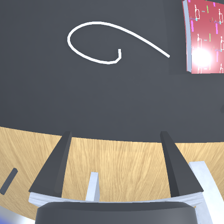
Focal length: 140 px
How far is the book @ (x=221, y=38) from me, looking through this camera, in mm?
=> 213 mm
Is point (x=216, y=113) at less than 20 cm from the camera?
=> No
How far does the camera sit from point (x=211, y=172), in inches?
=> 54.1 in
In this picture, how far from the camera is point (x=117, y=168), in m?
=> 1.364 m
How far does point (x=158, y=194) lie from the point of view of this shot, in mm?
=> 1603 mm
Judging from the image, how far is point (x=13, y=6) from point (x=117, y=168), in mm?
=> 1441 mm
